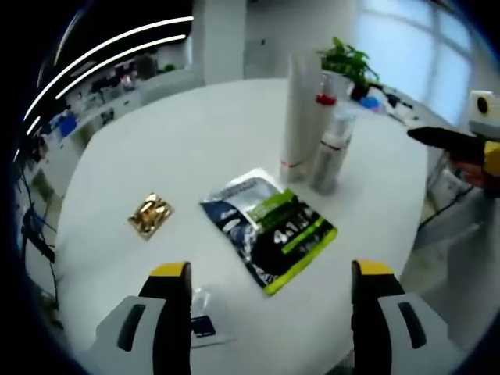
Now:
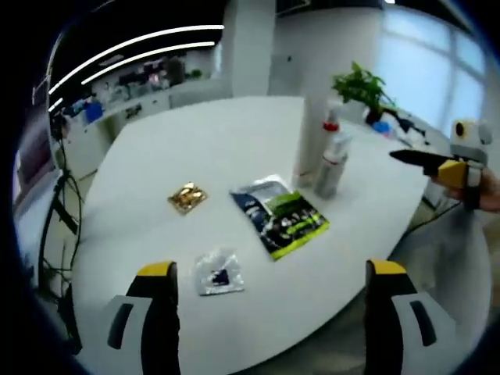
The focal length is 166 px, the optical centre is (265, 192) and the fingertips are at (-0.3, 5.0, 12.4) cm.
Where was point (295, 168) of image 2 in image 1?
[284, 157]
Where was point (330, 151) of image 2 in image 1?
[330, 133]
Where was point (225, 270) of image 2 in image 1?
[206, 317]
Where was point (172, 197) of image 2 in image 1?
[132, 216]
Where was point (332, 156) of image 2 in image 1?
[334, 140]
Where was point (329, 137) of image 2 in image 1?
[326, 114]
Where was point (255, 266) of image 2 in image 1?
[245, 307]
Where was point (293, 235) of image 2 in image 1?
[291, 255]
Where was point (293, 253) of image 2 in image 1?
[293, 281]
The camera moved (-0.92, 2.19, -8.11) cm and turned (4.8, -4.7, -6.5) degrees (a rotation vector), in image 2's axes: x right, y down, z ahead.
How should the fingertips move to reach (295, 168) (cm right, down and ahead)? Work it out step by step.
Same point in image 1: (284, 157)
Lens distortion: small
With the camera's turn undone = (284, 157) rotated by (-4.8, 4.7, 6.5) degrees = (301, 174)
Disparity in x = 301 - 295 = 6 px, too small to triangulate
Depth by eye: about 31.4 cm
Right of the camera = (x - centre x) * depth / focal length = (295 - 265) * 31.4 / 166 = 5.7 cm
Down from the camera = (y - centre y) * depth / focal length = (168 - 192) * 31.4 / 166 = -4.5 cm
Offset = (right, down, depth) - fingertips = (5.7, -4.5, 31.4) - (-0.3, 5.0, 12.4) = (6.0, -9.5, 19.0) cm
Between the fingers? no
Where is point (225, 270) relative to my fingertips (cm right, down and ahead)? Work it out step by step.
Same point in image 1: (206, 317)
Lens distortion: too large to triangulate
Depth by eye: about 19.8 cm
Right of the camera: about -5.4 cm
Down from the camera: about 10.4 cm
Offset = (right, down, depth) - fingertips = (-5.4, 10.4, 19.8) - (-0.3, 5.0, 12.4) = (-5.1, 5.4, 7.4) cm
Between the fingers? no
